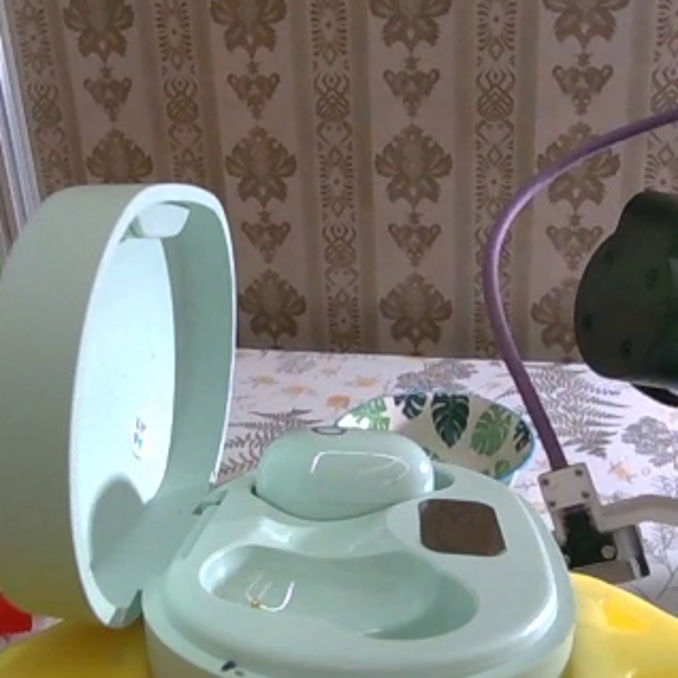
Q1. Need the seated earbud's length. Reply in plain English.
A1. Somewhere around 0.020 metres.

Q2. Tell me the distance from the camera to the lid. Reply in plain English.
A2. The camera is 0.087 metres from the lid.

